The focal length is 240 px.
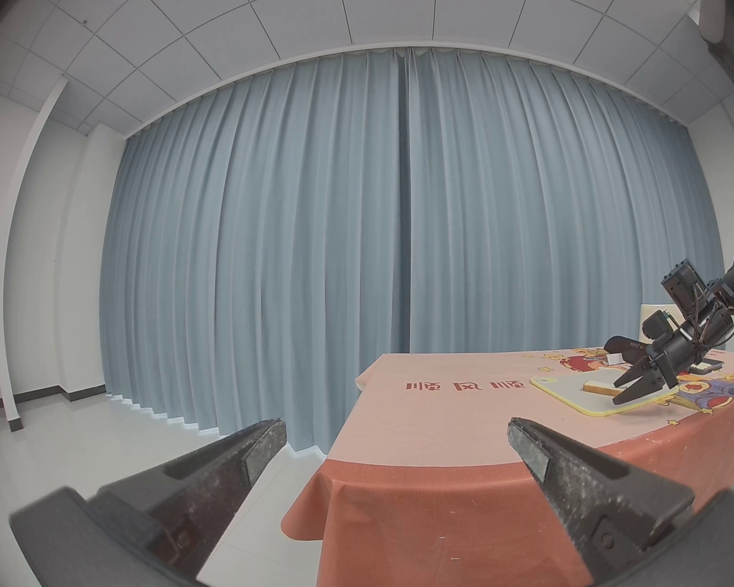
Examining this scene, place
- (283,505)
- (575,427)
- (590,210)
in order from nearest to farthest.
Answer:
(575,427) → (283,505) → (590,210)

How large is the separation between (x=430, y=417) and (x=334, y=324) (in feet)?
3.418

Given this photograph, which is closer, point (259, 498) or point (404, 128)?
point (259, 498)

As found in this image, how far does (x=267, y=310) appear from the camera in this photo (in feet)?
4.529

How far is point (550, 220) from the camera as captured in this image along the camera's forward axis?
112.1 cm

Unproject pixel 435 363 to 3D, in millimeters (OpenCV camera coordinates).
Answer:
(186, 189, 617)

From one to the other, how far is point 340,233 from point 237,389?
115.4 cm

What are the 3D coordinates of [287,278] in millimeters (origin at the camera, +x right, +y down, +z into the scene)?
(-458, -86, 1350)

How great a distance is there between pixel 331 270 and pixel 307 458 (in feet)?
3.649

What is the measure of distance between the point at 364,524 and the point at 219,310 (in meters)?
1.590

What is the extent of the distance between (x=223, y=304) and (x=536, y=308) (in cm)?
187.8

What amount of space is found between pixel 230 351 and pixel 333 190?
3.855 feet

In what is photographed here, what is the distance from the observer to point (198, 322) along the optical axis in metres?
1.448

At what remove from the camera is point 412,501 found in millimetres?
162

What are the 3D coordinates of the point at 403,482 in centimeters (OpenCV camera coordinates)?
(2.9, 16.7, 17.3)

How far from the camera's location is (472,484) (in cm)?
16.0

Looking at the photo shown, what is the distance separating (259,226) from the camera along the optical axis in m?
1.411

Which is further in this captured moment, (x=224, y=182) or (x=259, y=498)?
(x=224, y=182)

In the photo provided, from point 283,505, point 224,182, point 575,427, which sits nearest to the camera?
point 575,427

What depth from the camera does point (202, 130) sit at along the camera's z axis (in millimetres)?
1547

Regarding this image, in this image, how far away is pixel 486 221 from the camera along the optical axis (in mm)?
1178

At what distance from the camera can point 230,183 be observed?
1477 mm

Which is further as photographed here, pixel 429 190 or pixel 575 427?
pixel 429 190
